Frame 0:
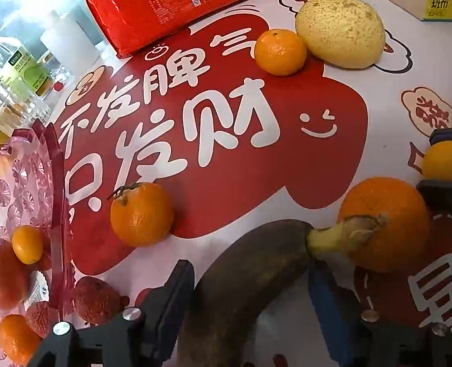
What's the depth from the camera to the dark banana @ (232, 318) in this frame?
3.8 in
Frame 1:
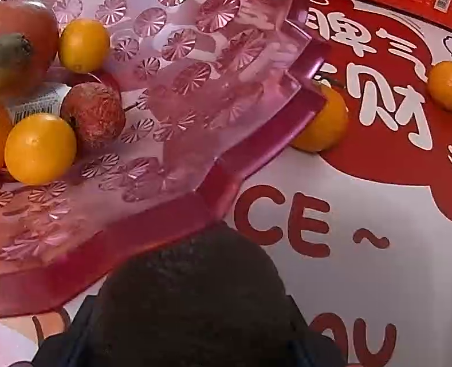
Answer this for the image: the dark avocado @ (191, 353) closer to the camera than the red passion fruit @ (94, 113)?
yes
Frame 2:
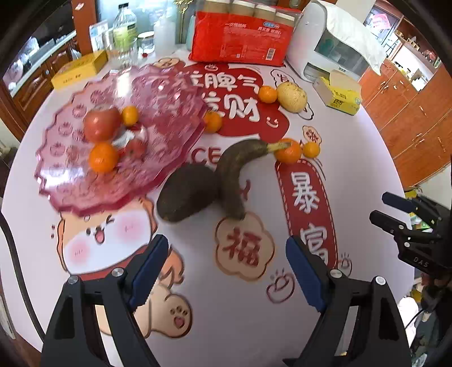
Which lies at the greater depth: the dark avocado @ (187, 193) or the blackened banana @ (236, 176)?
the blackened banana
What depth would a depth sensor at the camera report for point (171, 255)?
7.8 in
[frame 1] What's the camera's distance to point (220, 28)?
7.0 in
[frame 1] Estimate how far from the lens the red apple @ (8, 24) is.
5.7 in
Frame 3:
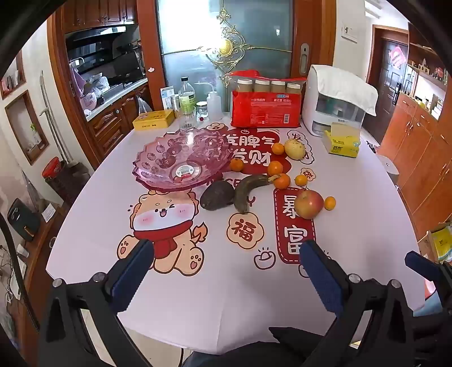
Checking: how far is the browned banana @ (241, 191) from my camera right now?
15.9 in
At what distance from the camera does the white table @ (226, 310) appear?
10.1 in
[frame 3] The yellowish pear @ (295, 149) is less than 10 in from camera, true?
no
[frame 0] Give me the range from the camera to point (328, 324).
3.0 in
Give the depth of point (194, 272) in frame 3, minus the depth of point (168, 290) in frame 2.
5.1 in
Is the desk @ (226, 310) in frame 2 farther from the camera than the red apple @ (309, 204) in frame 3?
no
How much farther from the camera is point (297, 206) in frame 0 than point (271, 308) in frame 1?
1.8 in
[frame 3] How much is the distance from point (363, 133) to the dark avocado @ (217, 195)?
127.9 in
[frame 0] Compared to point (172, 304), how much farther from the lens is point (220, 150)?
3.4 in
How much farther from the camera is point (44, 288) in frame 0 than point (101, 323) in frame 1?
3.2 in
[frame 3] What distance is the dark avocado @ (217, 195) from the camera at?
14.9 in
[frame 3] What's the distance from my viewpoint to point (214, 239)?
14.0 in
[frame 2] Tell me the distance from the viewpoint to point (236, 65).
15.1 in
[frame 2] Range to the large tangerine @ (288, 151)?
9.6 in
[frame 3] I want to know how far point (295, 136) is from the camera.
24.5 in
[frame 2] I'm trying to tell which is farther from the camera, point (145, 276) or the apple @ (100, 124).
the apple @ (100, 124)
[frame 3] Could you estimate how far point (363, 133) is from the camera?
86.9 in
